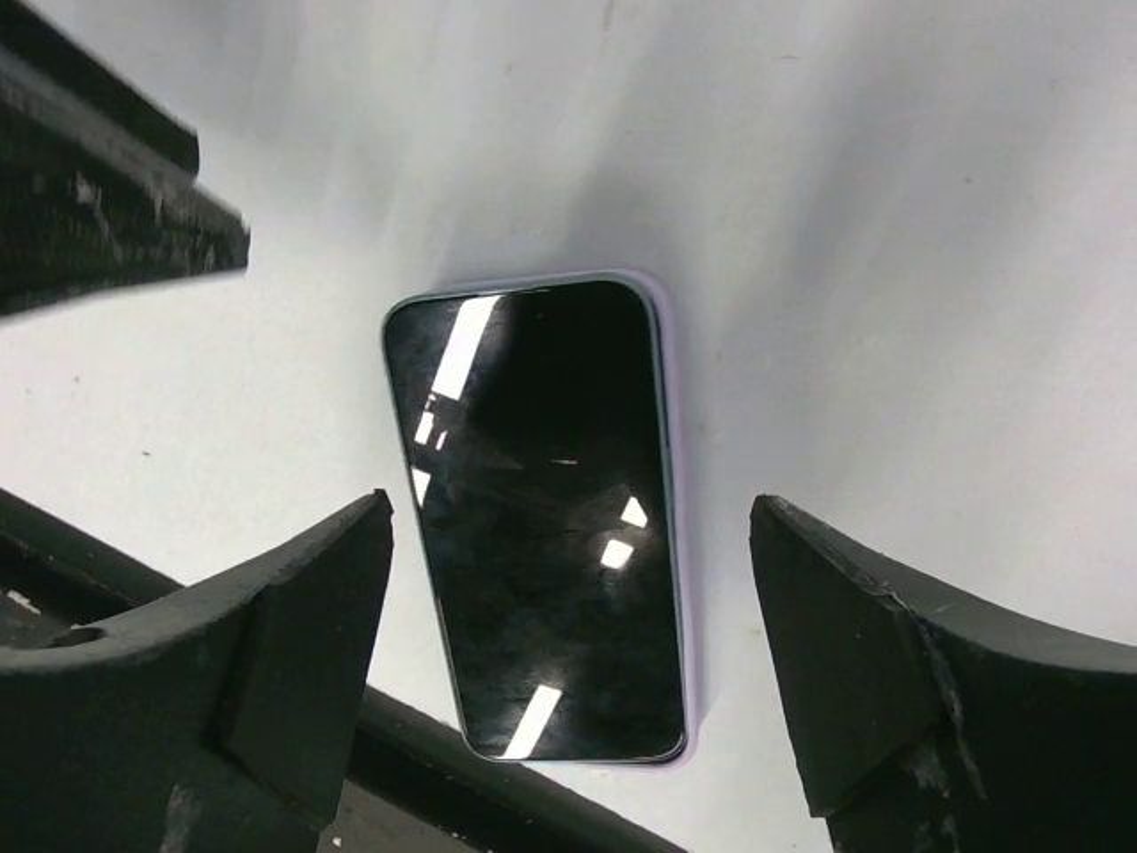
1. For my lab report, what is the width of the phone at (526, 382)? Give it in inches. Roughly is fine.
3 in, roughly.
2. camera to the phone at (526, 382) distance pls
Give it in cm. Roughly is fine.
Around 18 cm.
